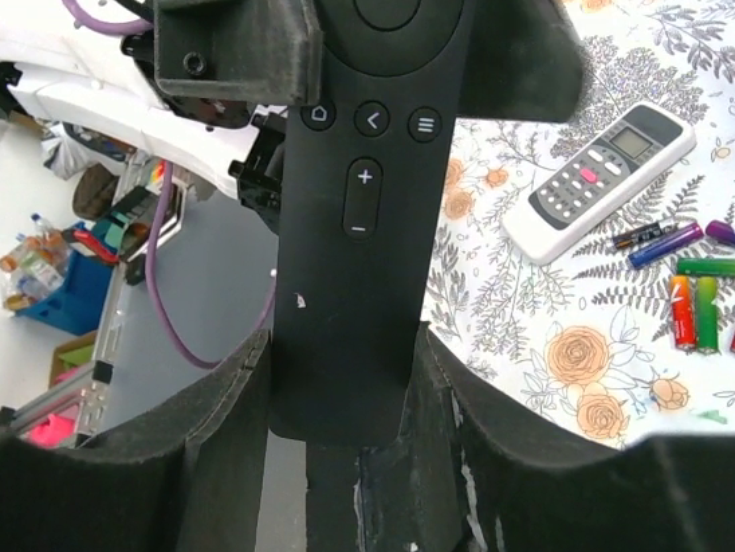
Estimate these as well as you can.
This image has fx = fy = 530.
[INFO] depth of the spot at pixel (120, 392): 71 centimetres.
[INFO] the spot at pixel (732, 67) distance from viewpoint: 36 centimetres.
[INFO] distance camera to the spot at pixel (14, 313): 212 centimetres.
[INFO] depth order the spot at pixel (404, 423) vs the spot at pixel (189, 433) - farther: The spot at pixel (404, 423).
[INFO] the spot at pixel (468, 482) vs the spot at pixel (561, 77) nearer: The spot at pixel (468, 482).
